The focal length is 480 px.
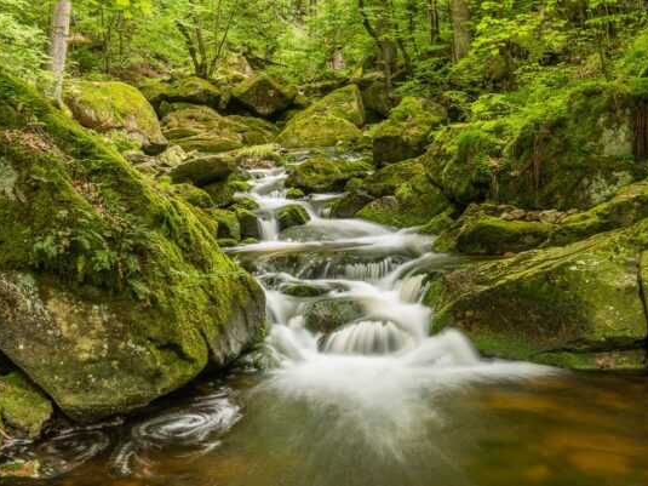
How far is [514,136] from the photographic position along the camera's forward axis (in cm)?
962

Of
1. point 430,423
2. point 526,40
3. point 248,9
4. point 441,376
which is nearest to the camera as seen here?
point 430,423

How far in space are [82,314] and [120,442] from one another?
1.06 m

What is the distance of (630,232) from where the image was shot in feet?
17.3

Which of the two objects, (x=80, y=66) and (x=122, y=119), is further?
(x=80, y=66)

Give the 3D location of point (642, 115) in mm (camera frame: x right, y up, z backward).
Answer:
(4890, 1952, -7238)

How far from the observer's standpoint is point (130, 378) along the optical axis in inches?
158

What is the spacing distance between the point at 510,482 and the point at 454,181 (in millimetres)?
7760

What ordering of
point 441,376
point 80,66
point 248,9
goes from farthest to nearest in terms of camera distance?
point 248,9 → point 80,66 → point 441,376

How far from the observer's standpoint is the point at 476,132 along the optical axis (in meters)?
9.86

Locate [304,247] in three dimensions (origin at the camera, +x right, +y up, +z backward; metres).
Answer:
(-0.41, -0.10, -10.35)

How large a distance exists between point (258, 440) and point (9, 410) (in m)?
1.88

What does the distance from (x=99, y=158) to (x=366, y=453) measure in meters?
3.63

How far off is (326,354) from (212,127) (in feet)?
50.7

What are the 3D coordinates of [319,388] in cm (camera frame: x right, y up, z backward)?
(-5, -156, -517)

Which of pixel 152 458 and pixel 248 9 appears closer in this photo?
pixel 152 458

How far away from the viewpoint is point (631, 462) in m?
3.18

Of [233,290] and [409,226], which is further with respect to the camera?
[409,226]

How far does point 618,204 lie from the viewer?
6142 mm

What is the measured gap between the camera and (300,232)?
443 inches

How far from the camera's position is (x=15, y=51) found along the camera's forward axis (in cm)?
884

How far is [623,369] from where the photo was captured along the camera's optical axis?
15.4 feet

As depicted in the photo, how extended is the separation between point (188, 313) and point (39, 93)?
2.58 meters
